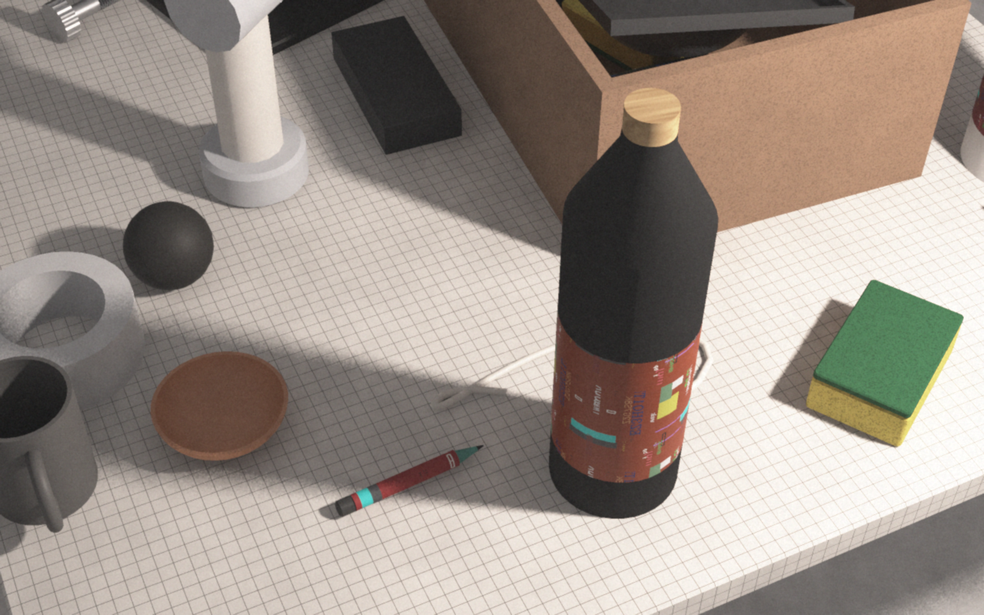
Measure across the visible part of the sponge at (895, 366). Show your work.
Actual size ~ 7.5 cm
Edge pixels: (836, 334), (933, 387)
Size in pixels = sqrt((933 - 836)**2 + (387 - 334)**2) = 111 px
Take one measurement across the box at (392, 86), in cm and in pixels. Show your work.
Actual size ~ 7.4 cm
Edge pixels: (359, 104), (433, 64)
Size in pixels = sqrt((433 - 359)**2 + (104 - 64)**2) = 84 px
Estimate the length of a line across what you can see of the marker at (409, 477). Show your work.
Actual size ~ 11.0 cm
Edge pixels: (337, 509), (483, 445)
Size in pixels = sqrt((483 - 337)**2 + (509 - 445)**2) = 159 px
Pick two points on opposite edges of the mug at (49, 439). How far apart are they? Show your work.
Actual size ~ 11.1 cm
Edge pixels: (49, 360), (49, 529)
Size in pixels = 529 - 360 = 169 px
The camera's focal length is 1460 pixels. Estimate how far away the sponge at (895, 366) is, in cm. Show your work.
Distance from the camera = focal length * actual size / size in pixels = 1460 * 7.5 / 111 = 98.6 cm
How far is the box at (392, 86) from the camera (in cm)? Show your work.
Distance from the camera = focal length * actual size / size in pixels = 1460 * 7.4 / 84 = 128.6 cm
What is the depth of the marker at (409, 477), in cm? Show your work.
Distance from the camera = focal length * actual size / size in pixels = 1460 * 11.0 / 159 = 101.0 cm
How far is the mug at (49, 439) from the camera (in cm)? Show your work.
Distance from the camera = focal length * actual size / size in pixels = 1460 * 11.1 / 169 = 95.9 cm
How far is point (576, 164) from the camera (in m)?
1.09
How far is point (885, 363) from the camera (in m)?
1.01
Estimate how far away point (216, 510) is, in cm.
96.8
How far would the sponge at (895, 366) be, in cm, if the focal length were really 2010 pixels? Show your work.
Distance from the camera = focal length * actual size / size in pixels = 2010 * 7.5 / 111 = 135.8 cm
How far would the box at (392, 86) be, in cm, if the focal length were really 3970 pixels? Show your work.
Distance from the camera = focal length * actual size / size in pixels = 3970 * 7.4 / 84 = 349.7 cm
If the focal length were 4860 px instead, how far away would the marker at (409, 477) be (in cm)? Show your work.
Distance from the camera = focal length * actual size / size in pixels = 4860 * 11.0 / 159 = 336.2 cm
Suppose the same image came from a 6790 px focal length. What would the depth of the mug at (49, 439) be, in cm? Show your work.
Distance from the camera = focal length * actual size / size in pixels = 6790 * 11.1 / 169 = 446.0 cm
